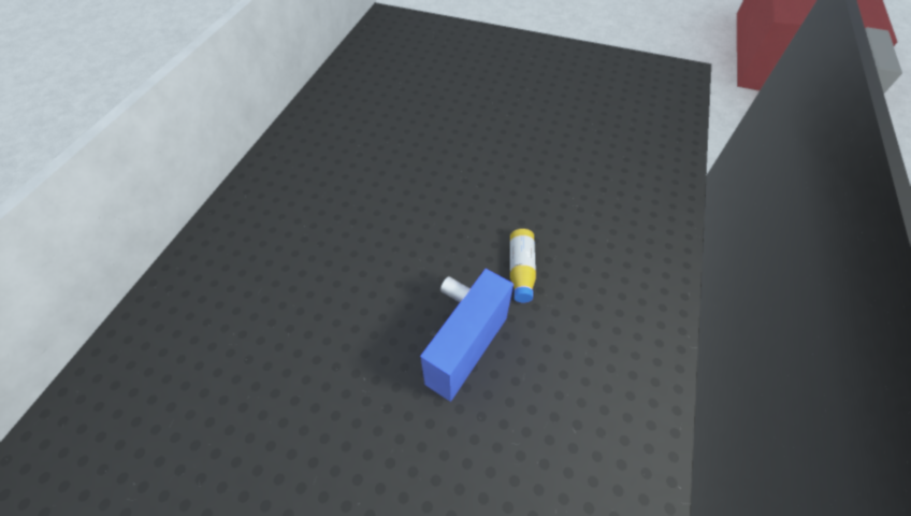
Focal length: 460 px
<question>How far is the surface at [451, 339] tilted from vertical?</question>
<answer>90°</answer>
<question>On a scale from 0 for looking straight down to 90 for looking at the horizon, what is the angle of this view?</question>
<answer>34°</answer>
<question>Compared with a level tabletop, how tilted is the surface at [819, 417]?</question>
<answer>90°</answer>
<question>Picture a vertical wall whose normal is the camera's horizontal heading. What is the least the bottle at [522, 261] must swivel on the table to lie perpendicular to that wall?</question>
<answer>3°</answer>
